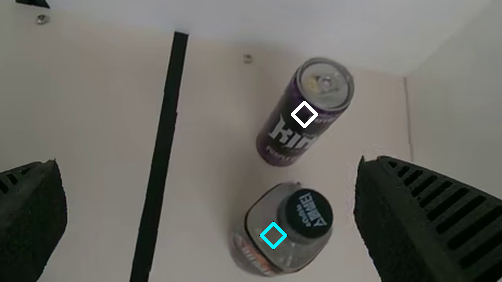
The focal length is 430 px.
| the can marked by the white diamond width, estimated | 5.2 cm |
